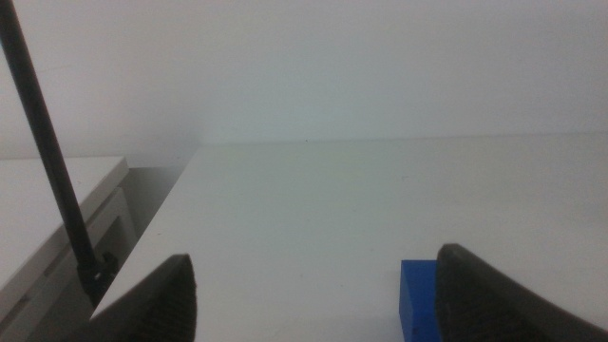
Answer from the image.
the blue cube located at <417, 296> left or right of hand: Right.
axial distance tip to the blue cube located at <417, 296>: 12.2 cm.
